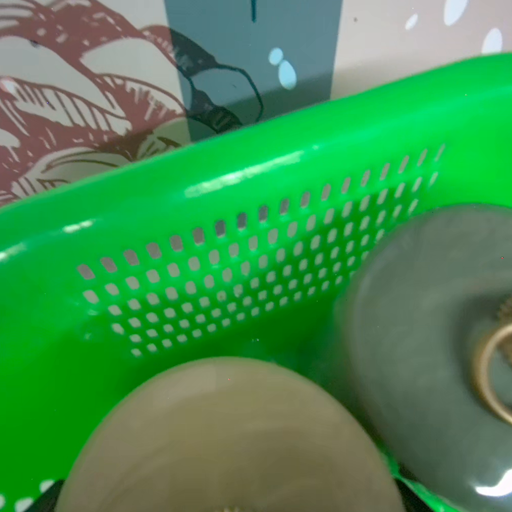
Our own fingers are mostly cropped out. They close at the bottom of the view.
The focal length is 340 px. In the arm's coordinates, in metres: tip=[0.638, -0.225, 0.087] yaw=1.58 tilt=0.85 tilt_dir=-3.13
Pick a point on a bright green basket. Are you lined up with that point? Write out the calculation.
Bright green basket: at (195, 256)
Going straight down, the gripper lands at: (228, 493)
Error right in the image: about -0.010 m
Error up in the image: about 0.067 m
Image right, in the arm's axes = (cos(yaw), sin(yaw)) = (cos(1.58), sin(1.58)) = (-0.009, 1.000)
Image up, in the arm's axes = (-sin(yaw), cos(yaw)) = (-1.000, -0.009)
Move = error right * image right + error up * image up = -0.010 * (-0.009, 1.000) + 0.067 * (-1.000, -0.009) = (-0.067, -0.011) m
Goal = tip + move = (0.638, -0.225) + (-0.067, -0.011) = (0.571, -0.236) m
Length of the move = sqrt((-0.067)^2 + (-0.011)^2) = 0.068 m
Lined up (within 0.02 m)? 0.068 >= 0.02, so no
